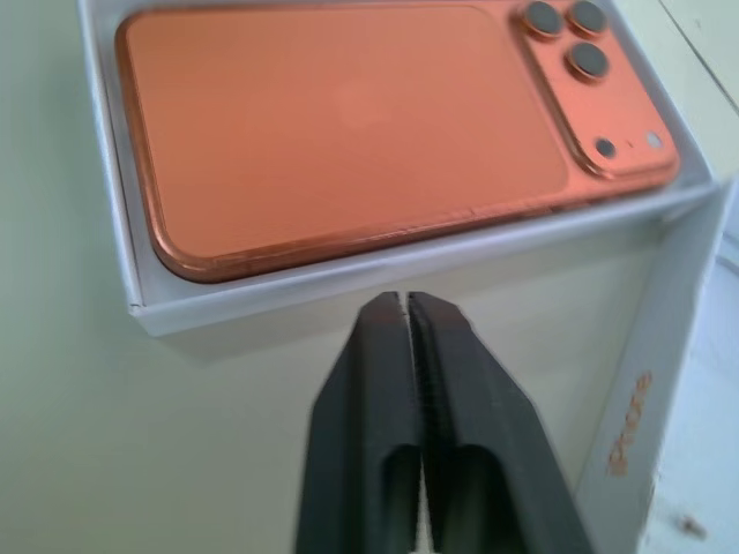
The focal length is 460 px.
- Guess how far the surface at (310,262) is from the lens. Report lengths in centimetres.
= 11.5
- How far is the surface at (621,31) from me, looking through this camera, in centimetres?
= 18.5
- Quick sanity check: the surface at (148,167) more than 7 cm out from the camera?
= Yes.
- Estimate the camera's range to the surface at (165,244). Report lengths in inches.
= 4.2
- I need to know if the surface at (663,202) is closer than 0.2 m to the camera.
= Yes.
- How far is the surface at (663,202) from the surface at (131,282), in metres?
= 0.172
